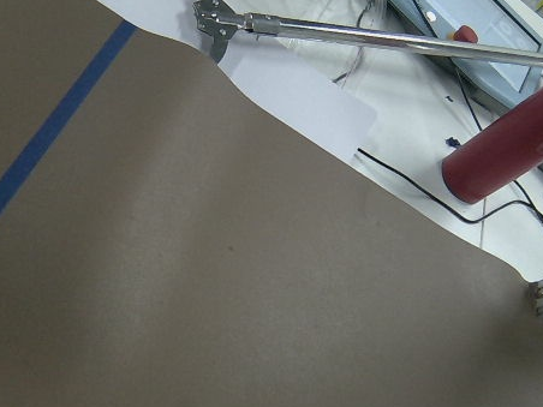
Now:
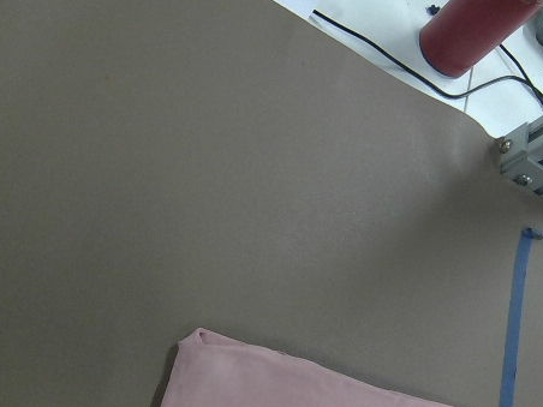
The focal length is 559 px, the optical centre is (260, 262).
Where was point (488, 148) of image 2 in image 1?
[524, 292]
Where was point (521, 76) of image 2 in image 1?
[526, 200]
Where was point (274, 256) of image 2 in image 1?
[368, 404]
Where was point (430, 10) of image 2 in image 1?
[449, 142]
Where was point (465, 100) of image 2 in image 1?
[481, 224]
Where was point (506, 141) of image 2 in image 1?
[540, 287]
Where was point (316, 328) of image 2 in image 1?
out of view
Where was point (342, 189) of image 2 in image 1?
[415, 337]
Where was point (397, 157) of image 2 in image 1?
[454, 305]
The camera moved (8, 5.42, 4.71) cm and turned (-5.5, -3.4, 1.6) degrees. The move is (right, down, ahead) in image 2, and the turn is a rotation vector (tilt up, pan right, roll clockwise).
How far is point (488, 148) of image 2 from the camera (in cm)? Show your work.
Match in image 1: (524, 292)
Lens distortion: small
Corrected for the turn = (524, 292) rotated by (5.5, 3.4, -1.6) degrees = (566, 230)
Parallax in y = 230 - 148 = 82 px
Pixels from centre = 230 - 262 = -32 px
Depth = (focal length * move down - pixels from centre * move ahead) / parallax = (559 * 5.42 - (-32) * 4.71) / 82 = (3029.78 - (-150.72)) / 82 = 3180.5 / 82 = 38.8 cm
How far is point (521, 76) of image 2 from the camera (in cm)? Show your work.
Match in image 1: (526, 200)
Lens distortion: small
Corrected for the turn = (526, 200) rotated by (5.5, 3.4, -1.6) degrees = (570, 134)
Parallax in y = 134 - 76 = 58 px
Pixels from centre = 134 - 262 = -128 px
Depth = (focal length * move down - pixels from centre * move ahead) / parallax = (559 * 5.42 - (-128) * 4.71) / 58 = (3029.78 - (-602.88)) / 58 = 3632.66 / 58 = 62.6 cm
